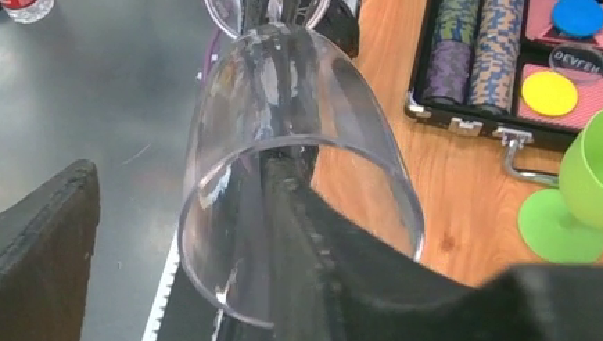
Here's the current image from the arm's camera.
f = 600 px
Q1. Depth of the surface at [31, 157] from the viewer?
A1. 63.8 centimeters.

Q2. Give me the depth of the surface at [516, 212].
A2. 61.1 centimeters.

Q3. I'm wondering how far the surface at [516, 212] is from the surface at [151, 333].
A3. 36.3 centimeters.

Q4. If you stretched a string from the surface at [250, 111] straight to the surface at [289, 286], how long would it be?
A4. 8.0 centimeters.

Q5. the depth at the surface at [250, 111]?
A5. 15.1 centimeters.

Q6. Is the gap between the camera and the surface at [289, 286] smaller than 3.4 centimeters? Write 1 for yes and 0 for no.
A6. 0

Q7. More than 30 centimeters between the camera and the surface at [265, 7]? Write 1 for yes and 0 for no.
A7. 0

